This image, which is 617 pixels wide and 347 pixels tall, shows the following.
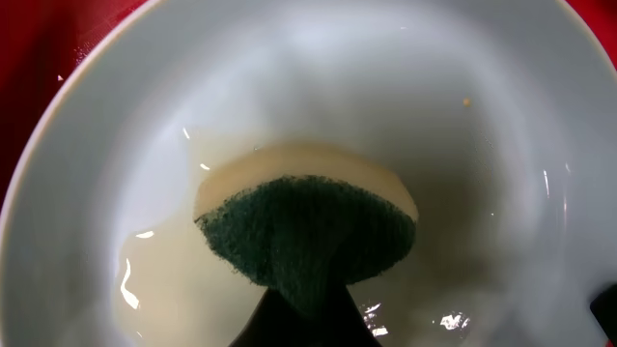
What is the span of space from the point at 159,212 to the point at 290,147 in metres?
0.041

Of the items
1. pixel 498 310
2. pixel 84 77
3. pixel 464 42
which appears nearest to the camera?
pixel 84 77

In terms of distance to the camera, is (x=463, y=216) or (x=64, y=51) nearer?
(x=64, y=51)

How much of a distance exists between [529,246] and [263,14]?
0.124m

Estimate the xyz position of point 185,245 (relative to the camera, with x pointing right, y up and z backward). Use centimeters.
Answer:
(-3.6, -2.1, -9.1)

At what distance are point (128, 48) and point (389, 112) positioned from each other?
0.235 ft

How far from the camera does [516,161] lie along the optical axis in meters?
0.109

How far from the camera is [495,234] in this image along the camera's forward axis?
0.114 meters

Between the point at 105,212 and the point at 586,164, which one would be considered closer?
the point at 105,212

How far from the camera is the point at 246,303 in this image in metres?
0.098

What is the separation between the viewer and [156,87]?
78mm

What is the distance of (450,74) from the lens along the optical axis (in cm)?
9.6

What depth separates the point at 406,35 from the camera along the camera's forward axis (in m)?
0.090

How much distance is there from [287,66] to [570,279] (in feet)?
0.427

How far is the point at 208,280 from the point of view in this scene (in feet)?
0.308

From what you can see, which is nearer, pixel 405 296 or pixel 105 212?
pixel 105 212

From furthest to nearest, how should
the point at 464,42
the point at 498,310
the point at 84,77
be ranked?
1. the point at 498,310
2. the point at 464,42
3. the point at 84,77

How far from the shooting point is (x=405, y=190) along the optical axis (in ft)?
0.338

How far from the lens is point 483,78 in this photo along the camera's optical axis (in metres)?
0.098

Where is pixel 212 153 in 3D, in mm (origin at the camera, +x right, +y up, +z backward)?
(-26, 6, -86)

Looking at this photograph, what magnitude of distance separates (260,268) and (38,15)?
0.262 feet

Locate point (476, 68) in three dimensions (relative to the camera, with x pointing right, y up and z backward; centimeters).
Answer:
(5.2, 3.2, -9.6)

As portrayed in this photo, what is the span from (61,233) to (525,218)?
0.148 metres
